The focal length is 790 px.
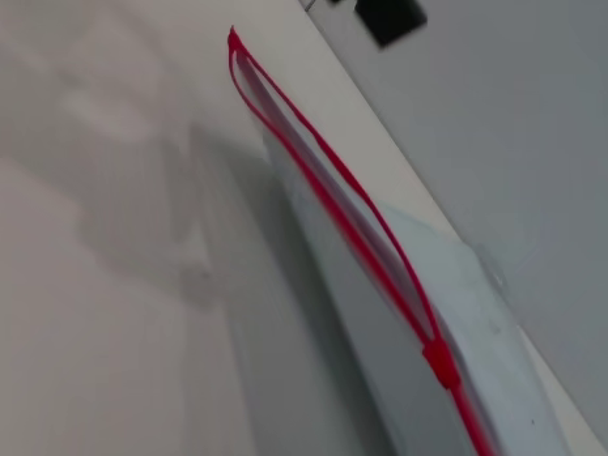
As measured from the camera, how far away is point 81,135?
331 mm

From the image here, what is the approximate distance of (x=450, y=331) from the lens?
0.398 metres

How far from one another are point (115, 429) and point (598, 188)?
0.293 meters

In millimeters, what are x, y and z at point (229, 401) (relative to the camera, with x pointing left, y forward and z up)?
(26, 279, -60)

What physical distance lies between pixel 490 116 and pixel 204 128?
18.4cm

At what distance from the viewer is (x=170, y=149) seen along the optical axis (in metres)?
0.362

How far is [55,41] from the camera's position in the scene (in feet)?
1.203

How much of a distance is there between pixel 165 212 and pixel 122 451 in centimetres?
11.5

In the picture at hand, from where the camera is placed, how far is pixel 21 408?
23.1 centimetres

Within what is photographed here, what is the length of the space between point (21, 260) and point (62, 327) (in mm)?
27

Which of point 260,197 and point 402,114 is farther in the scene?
point 402,114

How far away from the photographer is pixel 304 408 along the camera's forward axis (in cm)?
29.7

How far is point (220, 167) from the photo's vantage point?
0.377 metres

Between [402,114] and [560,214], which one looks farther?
[402,114]

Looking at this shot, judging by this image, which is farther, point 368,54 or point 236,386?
point 368,54

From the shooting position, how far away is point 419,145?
52.0cm

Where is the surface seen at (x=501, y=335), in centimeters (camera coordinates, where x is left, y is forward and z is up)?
(-10.8, 42.7, -5.9)

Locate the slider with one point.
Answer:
(439,365)
